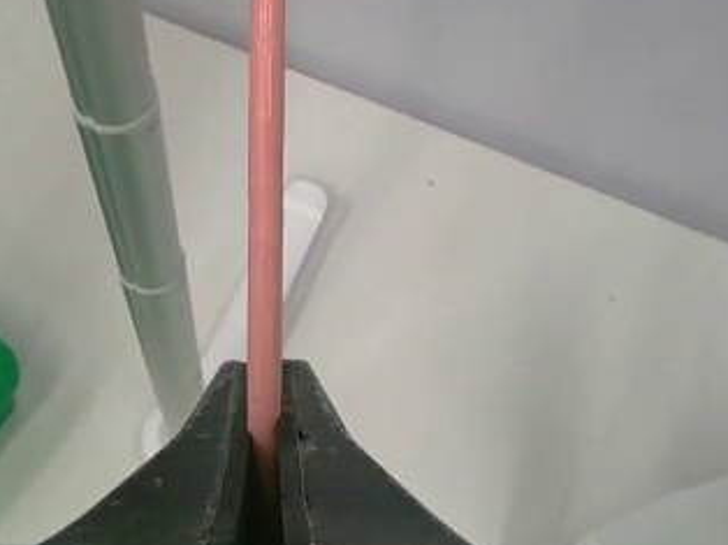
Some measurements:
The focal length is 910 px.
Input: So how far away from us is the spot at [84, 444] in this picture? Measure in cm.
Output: approx. 52.9 cm
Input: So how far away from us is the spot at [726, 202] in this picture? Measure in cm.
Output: approx. 61.2 cm
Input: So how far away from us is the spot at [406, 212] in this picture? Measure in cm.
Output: approx. 62.0 cm
